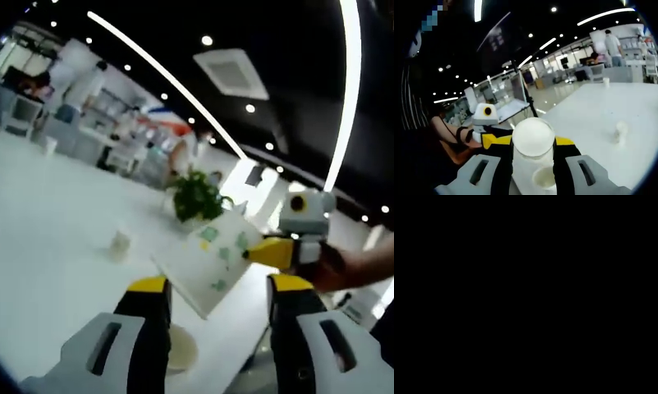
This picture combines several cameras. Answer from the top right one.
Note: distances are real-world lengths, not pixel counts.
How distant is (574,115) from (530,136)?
0.520m

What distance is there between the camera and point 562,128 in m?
0.458

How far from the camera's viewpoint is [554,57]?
4.816m

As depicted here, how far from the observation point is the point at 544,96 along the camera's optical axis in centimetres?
428.9

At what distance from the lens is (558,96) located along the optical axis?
11.475 feet

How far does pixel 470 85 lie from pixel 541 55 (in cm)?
512.4

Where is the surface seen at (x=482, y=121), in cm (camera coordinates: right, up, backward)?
(-13.6, -6.0, -20.0)

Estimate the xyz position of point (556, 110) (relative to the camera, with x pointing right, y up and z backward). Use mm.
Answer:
(204, -93, -696)

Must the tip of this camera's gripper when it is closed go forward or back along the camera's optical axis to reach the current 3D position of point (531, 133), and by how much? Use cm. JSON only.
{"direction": "back", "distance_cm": 3.3}

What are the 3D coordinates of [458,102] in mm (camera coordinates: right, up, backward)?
(-4838, -228, -4078)

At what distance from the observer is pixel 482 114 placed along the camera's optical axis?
0.672 ft

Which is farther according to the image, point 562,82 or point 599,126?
point 562,82

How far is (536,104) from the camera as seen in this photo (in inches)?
141.27

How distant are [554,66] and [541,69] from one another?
0.810m

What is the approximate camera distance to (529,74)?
526.5 centimetres

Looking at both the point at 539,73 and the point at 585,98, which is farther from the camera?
the point at 539,73

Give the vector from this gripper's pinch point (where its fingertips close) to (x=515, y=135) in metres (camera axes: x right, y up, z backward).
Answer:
(-0.031, 0.013, 0.034)

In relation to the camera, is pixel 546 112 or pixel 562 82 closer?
pixel 546 112

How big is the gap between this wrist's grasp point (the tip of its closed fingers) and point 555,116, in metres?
0.514

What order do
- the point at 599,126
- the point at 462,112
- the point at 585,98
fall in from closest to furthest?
the point at 599,126
the point at 585,98
the point at 462,112

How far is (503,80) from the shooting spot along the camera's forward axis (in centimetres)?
504.3

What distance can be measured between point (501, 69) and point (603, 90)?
5349 millimetres

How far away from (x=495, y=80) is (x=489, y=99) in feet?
4.134

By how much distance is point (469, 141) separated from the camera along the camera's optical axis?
0.182 metres

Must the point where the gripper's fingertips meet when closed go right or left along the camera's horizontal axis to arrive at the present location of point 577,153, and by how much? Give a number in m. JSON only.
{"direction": "right", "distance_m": 0.032}

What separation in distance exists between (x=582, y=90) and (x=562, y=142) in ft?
3.120

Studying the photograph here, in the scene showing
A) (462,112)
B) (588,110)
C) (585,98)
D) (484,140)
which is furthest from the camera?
(462,112)
